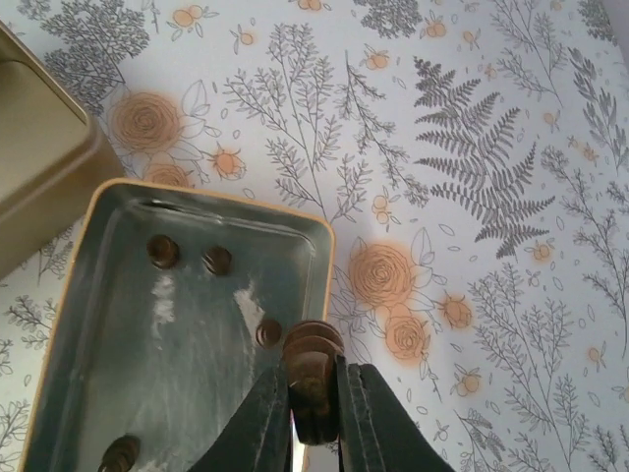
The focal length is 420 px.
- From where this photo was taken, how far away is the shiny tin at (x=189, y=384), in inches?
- About 9.0 inches.
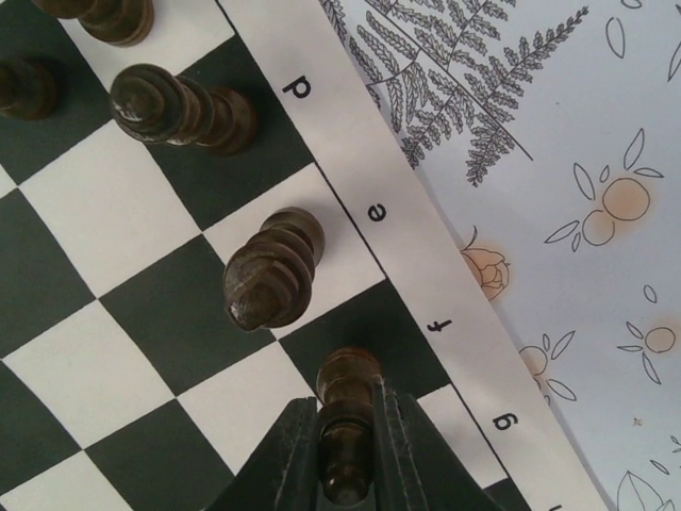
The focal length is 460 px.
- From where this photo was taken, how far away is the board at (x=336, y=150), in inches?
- About 4.7 inches.
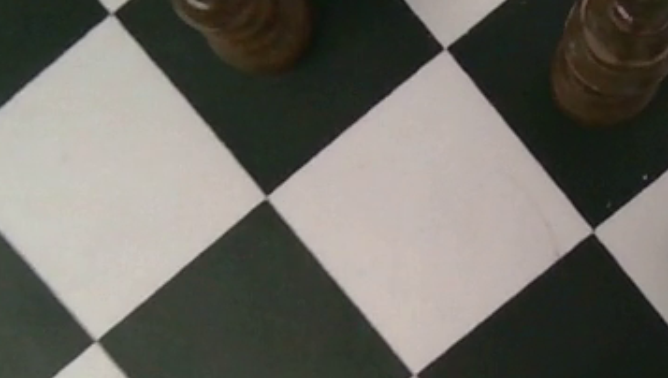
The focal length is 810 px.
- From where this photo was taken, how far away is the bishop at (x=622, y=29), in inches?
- About 3.4 inches.
